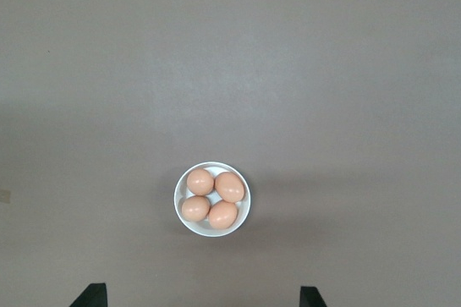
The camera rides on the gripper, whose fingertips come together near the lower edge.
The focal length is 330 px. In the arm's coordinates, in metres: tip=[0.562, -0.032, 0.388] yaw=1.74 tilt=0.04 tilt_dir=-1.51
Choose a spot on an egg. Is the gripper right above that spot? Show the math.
Egg: pixel (228, 184)
Going straight down, the gripper lands at: (227, 186)
Gap right in the picture ≈ 0.001 m
Gap up in the picture ≈ 0.003 m
Picture right, in the arm's axes = (cos(yaw), sin(yaw)) = (cos(1.74), sin(1.74)) = (-0.168, 0.986)
Picture up, in the arm's axes = (-sin(yaw), cos(yaw)) = (-0.986, -0.168)
Move = gap right × picture right + gap up × picture up = 0.001 × (-0.168, 0.986) + 0.003 × (-0.986, -0.168) = (-0.003, 0.000) m
New position = tip + move = (0.562, -0.032) + (-0.003, 0.000) = (0.559, -0.032) m
Distance to move = √((-0.003)² + 0.000²) = 0.003 m
Lined up (within 0.02 m)? 0.003 < 0.02, so yes
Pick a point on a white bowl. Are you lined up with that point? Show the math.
White bowl: pixel (215, 167)
Going straight down, the gripper lands at: (227, 186)
Gap right in the picture ≈ -0.021 m
Gap up in the picture ≈ 0.026 m
Picture right, in the arm's axes = (cos(yaw), sin(yaw)) = (cos(1.74), sin(1.74)) = (-0.168, 0.986)
Picture up, in the arm's axes = (-sin(yaw), cos(yaw)) = (-0.986, -0.168)
Move = gap right × picture right + gap up × picture up = -0.021 × (-0.168, 0.986) + 0.026 × (-0.986, -0.168) = (-0.022, -0.025) m
New position = tip + move = (0.562, -0.032) + (-0.022, -0.025) = (0.540, -0.057) m
Distance to move = √((-0.022)² + (-0.025)²) = 0.033 m
Lined up (within 0.02 m)? 0.033 ≥ 0.02, so no
